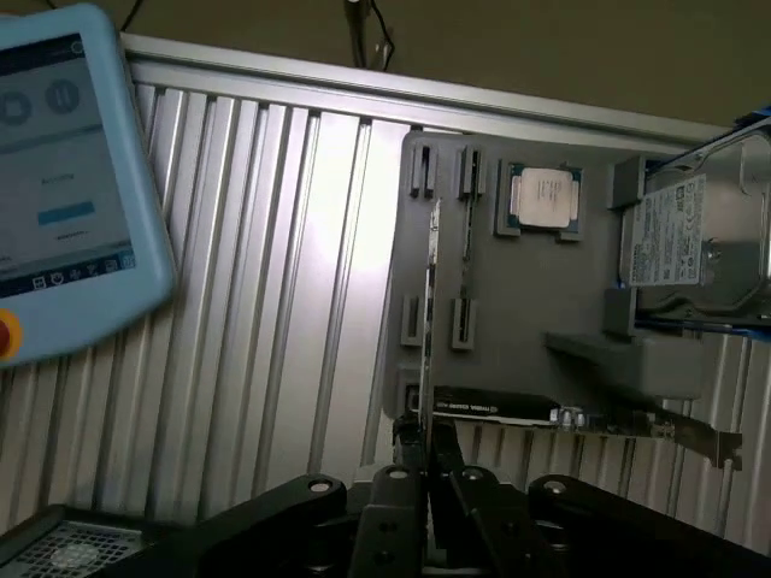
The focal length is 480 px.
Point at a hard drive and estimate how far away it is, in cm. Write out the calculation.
Location: (694, 230)
Opposite edges: (695, 151), (695, 325)
Size in pixels = 325 - 151 = 174 px
True size ≈ 10.1 cm
Distance = focal length × true size / size in pixels = 480 × 10.1 / 174 = 27.9 cm
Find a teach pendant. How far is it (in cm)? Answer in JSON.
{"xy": [60, 182], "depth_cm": 32.0}
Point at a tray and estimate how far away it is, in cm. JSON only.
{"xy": [519, 312], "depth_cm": 35.1}
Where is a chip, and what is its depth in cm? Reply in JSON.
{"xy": [545, 200], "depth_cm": 34.0}
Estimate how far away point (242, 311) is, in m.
0.356
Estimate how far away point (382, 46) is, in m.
1.184
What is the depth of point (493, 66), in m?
1.197
